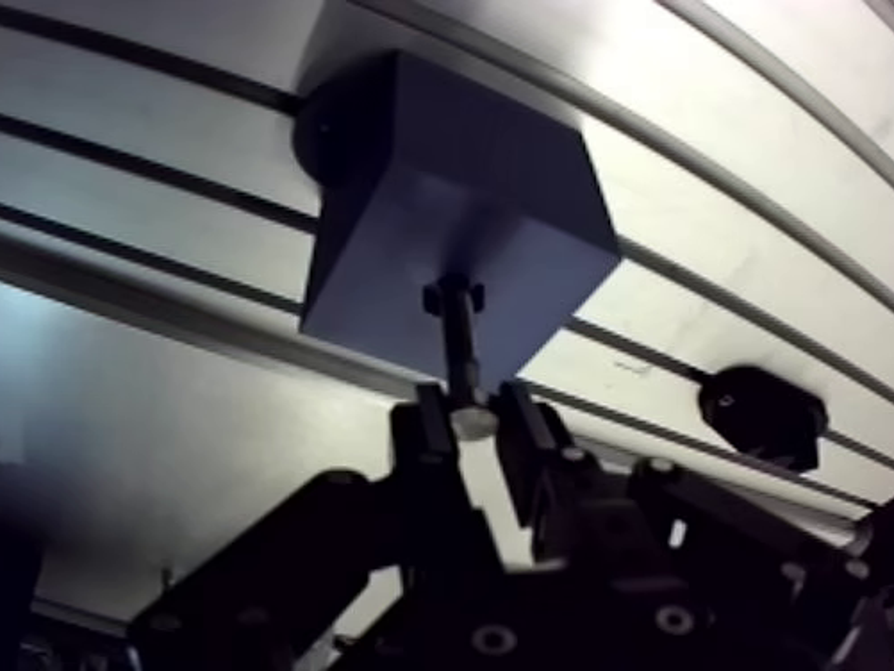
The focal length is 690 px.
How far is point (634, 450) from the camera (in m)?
0.382
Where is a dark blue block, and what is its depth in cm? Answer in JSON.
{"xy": [455, 175], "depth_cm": 17.6}
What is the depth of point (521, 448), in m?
0.148
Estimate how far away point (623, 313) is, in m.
0.299
